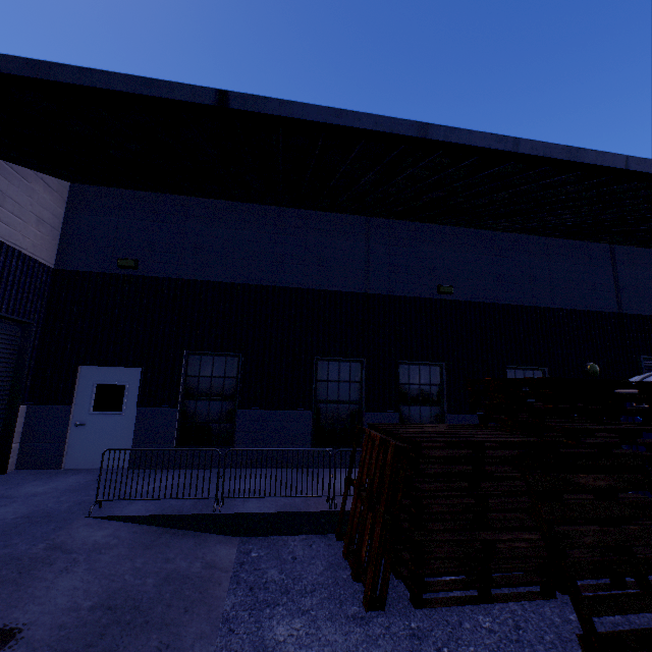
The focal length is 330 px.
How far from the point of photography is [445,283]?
10.3 meters

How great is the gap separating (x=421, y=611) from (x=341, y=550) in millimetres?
1636

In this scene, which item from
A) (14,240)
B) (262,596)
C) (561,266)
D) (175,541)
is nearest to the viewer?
(262,596)

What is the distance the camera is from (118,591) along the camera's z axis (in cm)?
373

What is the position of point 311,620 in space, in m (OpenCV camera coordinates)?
(-0.16, 3.27, 3.62)

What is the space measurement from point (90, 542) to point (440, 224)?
11.2 meters

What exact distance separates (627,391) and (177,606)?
7.43 m

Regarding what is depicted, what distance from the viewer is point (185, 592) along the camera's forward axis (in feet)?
12.9

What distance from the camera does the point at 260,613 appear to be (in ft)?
12.1

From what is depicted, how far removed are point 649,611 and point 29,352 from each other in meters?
11.7

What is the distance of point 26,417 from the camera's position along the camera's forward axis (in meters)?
7.93

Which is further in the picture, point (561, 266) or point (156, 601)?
point (561, 266)

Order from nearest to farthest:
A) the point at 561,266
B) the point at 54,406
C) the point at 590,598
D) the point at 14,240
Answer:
the point at 590,598 → the point at 14,240 → the point at 54,406 → the point at 561,266

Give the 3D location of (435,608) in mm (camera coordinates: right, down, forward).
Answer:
(1306, 3372, 3889)

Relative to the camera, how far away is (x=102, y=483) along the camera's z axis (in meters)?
6.93

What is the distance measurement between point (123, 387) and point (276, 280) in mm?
4914

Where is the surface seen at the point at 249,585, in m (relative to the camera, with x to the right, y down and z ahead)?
(-1.00, 3.36, 4.22)

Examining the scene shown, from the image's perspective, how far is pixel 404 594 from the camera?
4.14 meters

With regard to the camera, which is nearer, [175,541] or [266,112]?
[266,112]

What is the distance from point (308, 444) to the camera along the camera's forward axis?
348 inches

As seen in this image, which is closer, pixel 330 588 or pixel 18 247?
pixel 330 588

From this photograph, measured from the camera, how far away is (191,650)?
3125 millimetres

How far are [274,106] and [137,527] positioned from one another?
6.35 metres
